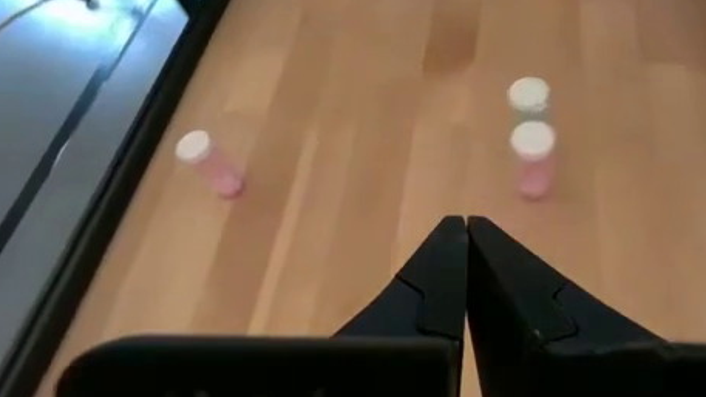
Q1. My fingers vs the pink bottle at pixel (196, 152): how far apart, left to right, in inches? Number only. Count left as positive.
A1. 7

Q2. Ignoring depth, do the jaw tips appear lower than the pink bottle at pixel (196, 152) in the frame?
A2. yes

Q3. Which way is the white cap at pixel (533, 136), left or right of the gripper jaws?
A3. right

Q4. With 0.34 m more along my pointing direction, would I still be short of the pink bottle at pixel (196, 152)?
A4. no

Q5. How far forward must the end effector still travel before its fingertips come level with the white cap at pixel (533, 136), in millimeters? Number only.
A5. 205

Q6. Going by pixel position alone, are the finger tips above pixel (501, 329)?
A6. yes

